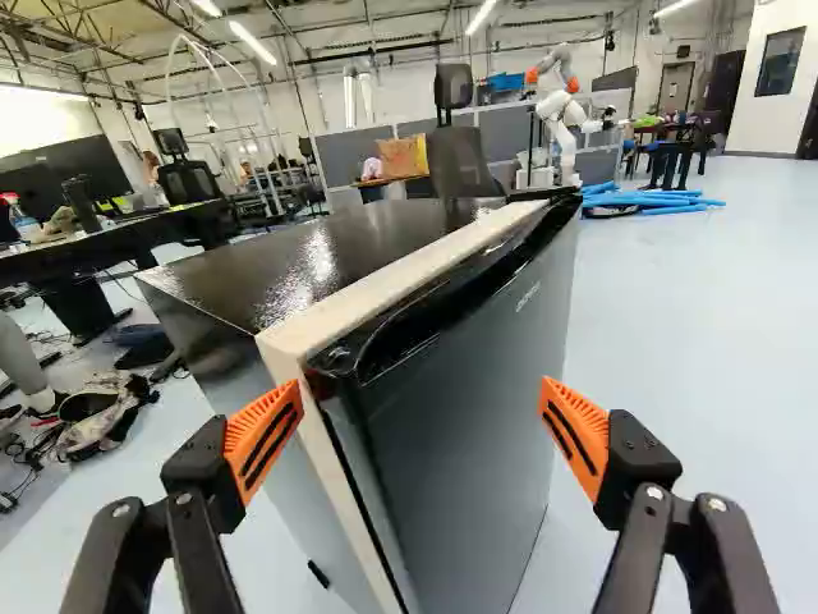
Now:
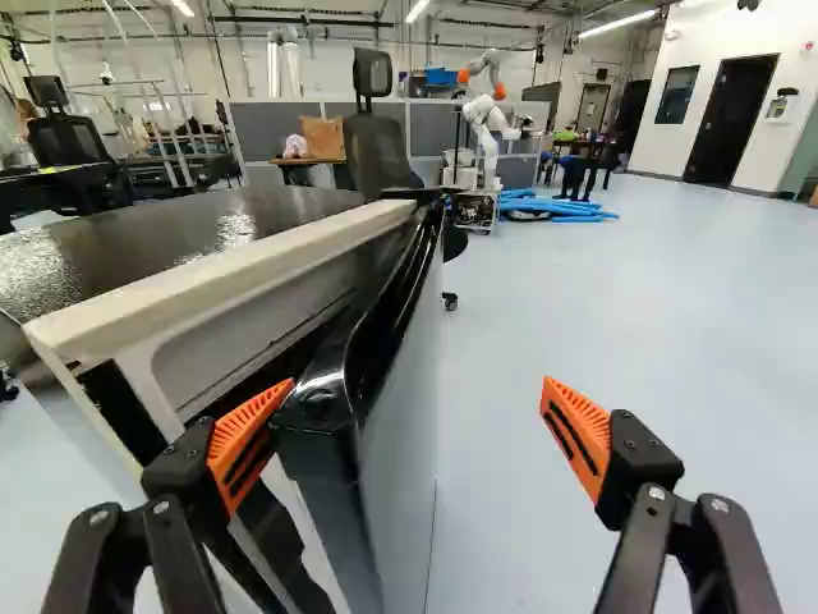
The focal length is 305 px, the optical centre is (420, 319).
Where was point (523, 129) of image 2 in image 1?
[605, 120]
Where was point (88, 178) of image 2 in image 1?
[207, 213]
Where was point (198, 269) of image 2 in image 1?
[407, 275]
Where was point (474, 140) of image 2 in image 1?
[548, 138]
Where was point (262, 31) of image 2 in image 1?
[335, 68]
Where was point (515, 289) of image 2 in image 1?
[609, 292]
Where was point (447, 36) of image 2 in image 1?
[509, 40]
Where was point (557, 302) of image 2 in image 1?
[663, 304]
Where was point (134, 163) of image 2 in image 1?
[239, 198]
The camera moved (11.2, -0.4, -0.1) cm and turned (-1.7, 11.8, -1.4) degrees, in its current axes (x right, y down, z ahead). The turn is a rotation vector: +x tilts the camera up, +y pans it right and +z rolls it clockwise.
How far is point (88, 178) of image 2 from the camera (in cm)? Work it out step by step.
Same point in image 1: (207, 213)
Lens distortion: too large to triangulate
Estimated depth ≈ 155.1 cm
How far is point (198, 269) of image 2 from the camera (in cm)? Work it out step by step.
Same point in image 1: (407, 275)
Lens distortion: small
Without the rotation = (407, 275) rotated by (1.7, -11.8, 1.4) degrees = (344, 263)
Disparity in x = 344 - 198 = 146 px
Pixels from centre = 344 - 420 = -76 px
Depth = (focal length × move right - pixels from centre × move ahead) / disparity = (305 × 11.2 - (-76) × (-0.1)) / 146 = (3416 - 7.6) / 146 = 3408.4 / 146 = 23.3 cm
